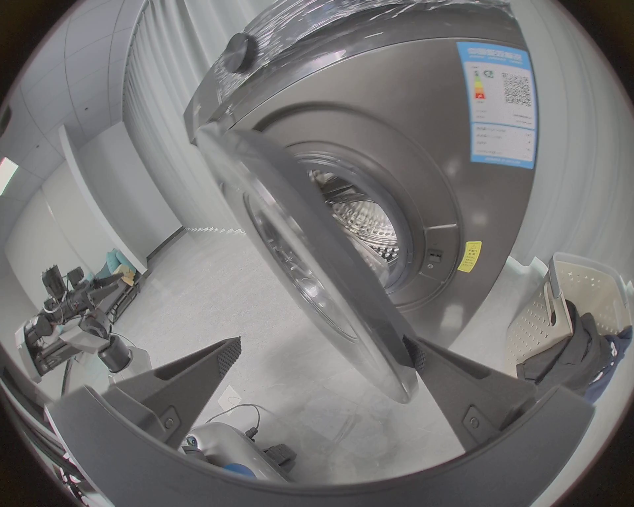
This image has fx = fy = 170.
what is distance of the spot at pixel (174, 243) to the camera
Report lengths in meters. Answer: Around 2.68 m
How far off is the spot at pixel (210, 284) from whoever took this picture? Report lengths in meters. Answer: Around 1.22 m
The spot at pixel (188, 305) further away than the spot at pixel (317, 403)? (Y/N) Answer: Y
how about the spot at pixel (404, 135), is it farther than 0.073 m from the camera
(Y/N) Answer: Y
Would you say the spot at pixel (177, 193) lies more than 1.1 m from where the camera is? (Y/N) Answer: Y
